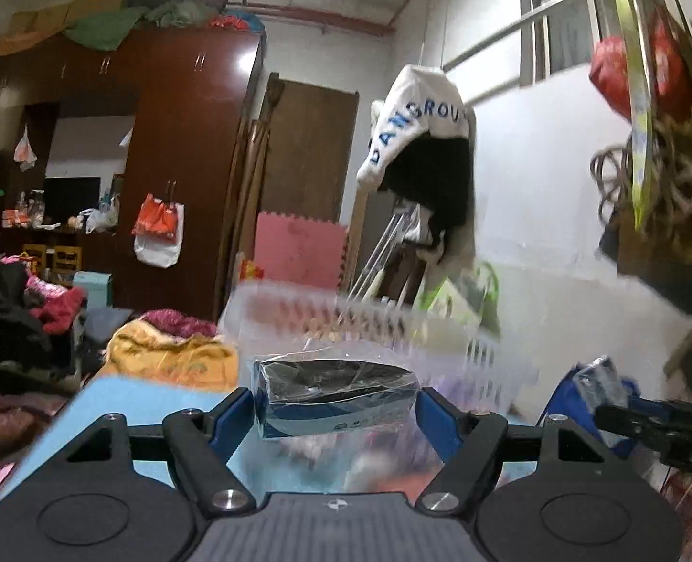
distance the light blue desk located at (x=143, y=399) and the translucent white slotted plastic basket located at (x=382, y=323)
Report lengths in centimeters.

The distance is about 28.5cm.

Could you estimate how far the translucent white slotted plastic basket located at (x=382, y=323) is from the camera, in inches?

Depth: 16.7in.

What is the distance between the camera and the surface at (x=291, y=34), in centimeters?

About 258.0cm.

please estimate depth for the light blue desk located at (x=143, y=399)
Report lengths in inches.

Depth: 12.2in.

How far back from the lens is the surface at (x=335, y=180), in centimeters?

Roughly 288.1cm from the viewpoint.

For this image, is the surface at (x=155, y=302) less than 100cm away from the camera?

no

